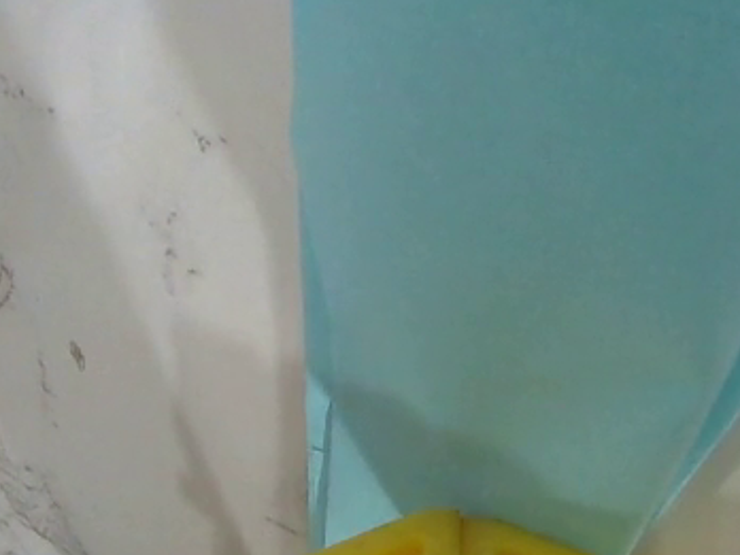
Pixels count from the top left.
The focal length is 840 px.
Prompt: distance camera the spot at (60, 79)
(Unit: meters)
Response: 0.131

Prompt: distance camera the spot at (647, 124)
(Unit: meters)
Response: 0.067

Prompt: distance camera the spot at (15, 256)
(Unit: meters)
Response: 0.155

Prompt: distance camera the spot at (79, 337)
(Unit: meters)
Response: 0.146

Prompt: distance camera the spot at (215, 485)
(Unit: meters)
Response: 0.128

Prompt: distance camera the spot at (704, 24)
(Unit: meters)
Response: 0.062

